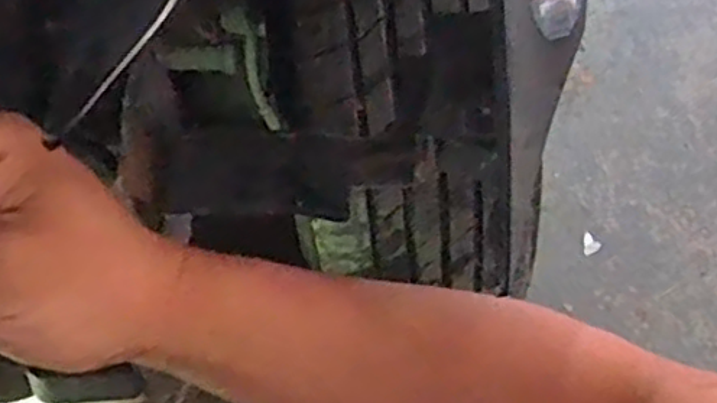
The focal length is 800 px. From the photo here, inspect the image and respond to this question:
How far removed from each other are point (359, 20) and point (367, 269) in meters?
0.18

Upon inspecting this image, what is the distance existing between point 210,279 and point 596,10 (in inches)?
37.42

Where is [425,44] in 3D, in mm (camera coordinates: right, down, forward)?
(45, -104, 531)

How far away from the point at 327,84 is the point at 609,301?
1.836ft

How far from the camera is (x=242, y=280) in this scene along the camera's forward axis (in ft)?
1.05

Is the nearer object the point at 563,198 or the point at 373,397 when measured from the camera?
the point at 373,397

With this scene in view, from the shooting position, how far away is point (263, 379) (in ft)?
1.07

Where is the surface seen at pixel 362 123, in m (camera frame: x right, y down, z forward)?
(0.003, -0.051, 0.535)

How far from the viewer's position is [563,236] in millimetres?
982

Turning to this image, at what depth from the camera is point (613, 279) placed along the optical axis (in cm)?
95.8

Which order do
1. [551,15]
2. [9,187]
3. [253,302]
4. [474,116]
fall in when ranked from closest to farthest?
1. [9,187]
2. [253,302]
3. [551,15]
4. [474,116]

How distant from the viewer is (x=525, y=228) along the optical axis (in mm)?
599

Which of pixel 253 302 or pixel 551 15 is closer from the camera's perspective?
pixel 253 302

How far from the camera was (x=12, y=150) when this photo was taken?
28.4cm

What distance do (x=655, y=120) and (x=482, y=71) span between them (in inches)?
24.15

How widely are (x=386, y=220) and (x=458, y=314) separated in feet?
0.72

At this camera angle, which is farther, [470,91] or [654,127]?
[654,127]

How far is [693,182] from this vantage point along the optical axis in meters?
1.03

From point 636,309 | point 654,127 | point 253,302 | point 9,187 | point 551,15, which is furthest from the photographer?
point 654,127

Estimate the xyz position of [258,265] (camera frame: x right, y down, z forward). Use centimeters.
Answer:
(-3.9, 2.5, 32.9)

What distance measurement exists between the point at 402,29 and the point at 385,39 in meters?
0.01

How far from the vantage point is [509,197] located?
58.1 centimetres

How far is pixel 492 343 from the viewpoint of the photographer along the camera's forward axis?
1.125 feet
